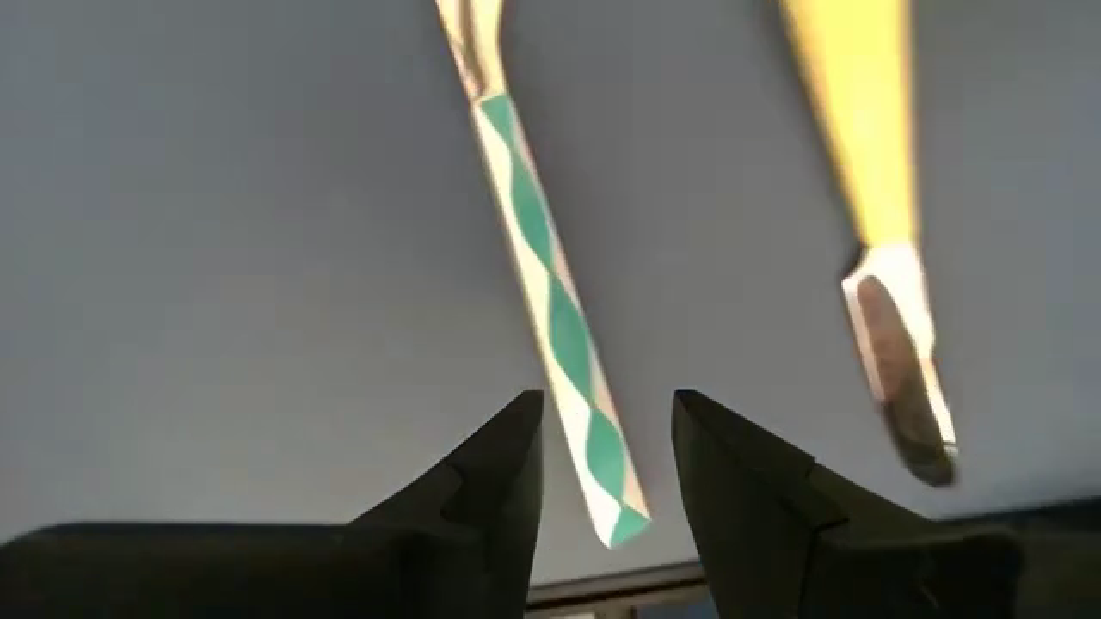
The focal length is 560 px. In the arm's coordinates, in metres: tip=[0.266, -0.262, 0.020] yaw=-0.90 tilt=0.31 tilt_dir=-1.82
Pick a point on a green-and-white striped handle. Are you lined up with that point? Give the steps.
Green-and-white striped handle: pixel (559, 336)
Going straight down, the gripper lands at: (578, 338)
Error right in the image: about -0.004 m
Error up in the image: about 0.001 m
Image right, in the arm's axes = (cos(yaw), sin(yaw)) = (cos(-0.90), sin(-0.90)) = (0.622, -0.783)
Image up, in the arm's axes = (-sin(yaw), cos(yaw)) = (0.783, 0.622)
Move = error right * image right + error up * image up = -0.004 * (0.622, -0.783) + 0.001 * (0.783, 0.622) = (-0.002, 0.004) m
Target = tip + move = (0.266, -0.262) + (-0.002, 0.004) = (0.264, -0.258) m
Length of the move = sqrt((-0.002)^2 + 0.004^2) = 0.004 m
Lined up (within 0.02 m)? 0.004 < 0.02, so yes
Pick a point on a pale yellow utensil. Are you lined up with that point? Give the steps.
Pale yellow utensil: pixel (878, 205)
Going straight down, the gripper lands at: (578, 338)
Error right in the image: about 0.066 m
Error up in the image: about 0.028 m
Image right, in the arm's axes = (cos(yaw), sin(yaw)) = (cos(-0.90), sin(-0.90)) = (0.622, -0.783)
Image up, in the arm's axes = (-sin(yaw), cos(yaw)) = (0.783, 0.622)
Move = error right * image right + error up * image up = 0.066 * (0.622, -0.783) + 0.028 * (0.783, 0.622) = (0.063, -0.034) m
Target = tip + move = (0.266, -0.262) + (0.063, -0.034) = (0.329, -0.296) m
Length of the move = sqrt(0.063^2 + (-0.034)^2) = 0.072 m
Lined up (within 0.02 m)? 0.072 >= 0.02, so no
